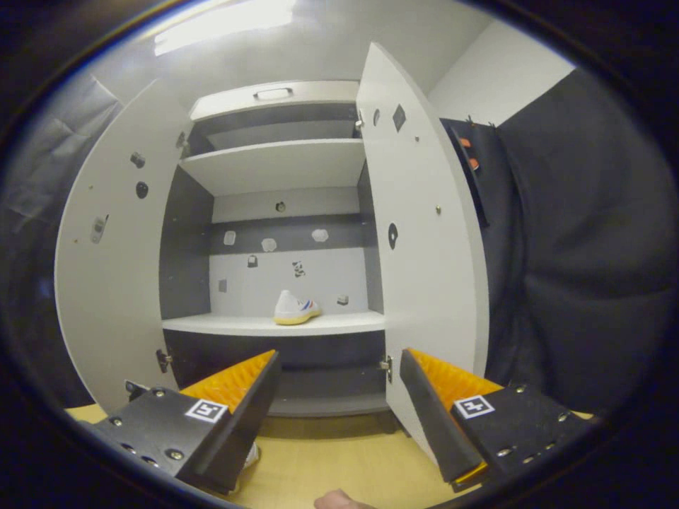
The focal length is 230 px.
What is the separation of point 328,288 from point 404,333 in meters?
0.40

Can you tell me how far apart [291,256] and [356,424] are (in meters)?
0.57

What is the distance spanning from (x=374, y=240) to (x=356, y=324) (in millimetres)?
246

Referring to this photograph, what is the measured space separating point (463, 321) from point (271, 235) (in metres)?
0.64

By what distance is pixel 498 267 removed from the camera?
77.1 centimetres

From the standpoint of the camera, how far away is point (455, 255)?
0.18 meters

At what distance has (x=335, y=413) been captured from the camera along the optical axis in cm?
31.8

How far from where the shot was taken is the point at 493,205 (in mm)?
822

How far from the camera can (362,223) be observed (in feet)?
2.24

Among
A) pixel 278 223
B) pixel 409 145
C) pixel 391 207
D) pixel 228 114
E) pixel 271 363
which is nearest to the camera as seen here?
pixel 271 363

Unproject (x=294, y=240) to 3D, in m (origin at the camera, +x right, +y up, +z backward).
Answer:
(-0.141, 0.052, -0.698)

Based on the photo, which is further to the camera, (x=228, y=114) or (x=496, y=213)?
(x=496, y=213)

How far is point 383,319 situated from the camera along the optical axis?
1.330 feet

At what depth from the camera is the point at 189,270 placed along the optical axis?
1.746ft

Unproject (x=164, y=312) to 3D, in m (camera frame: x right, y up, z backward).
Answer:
(-0.395, -0.146, -0.383)

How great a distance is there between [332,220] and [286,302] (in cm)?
38.1

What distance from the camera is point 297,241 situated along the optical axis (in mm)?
698

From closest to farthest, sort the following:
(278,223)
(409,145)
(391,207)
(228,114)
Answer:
(409,145) → (391,207) → (228,114) → (278,223)

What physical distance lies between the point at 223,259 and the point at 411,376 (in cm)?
70.2

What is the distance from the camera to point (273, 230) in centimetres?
70.0

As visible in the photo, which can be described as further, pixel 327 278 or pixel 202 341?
pixel 327 278

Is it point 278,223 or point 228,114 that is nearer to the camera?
point 228,114

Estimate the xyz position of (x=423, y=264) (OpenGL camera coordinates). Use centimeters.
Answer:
(9.4, -1.2, -24.2)
